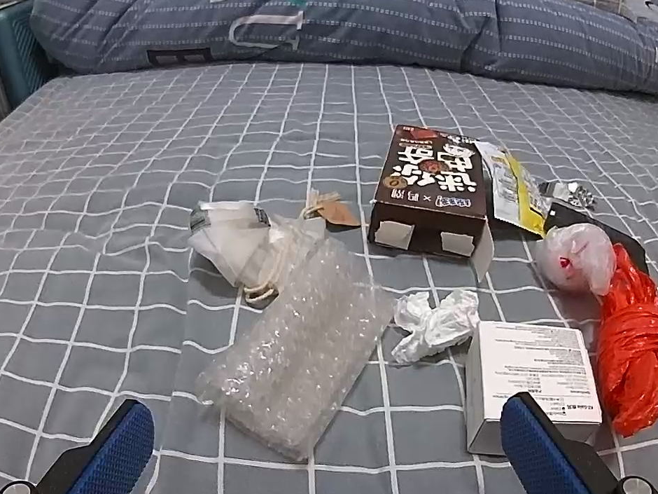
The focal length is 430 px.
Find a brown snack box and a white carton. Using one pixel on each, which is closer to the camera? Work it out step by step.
Brown snack box: pixel (432, 194), depth ≈ 33.9 cm
White carton: pixel (544, 362), depth ≈ 22.1 cm
Comparison: 22.1 < 33.9
Closer: white carton
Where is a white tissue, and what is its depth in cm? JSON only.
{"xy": [447, 324], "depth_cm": 26.5}
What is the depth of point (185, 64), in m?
0.826
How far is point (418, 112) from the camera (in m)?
0.611
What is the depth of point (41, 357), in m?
0.269
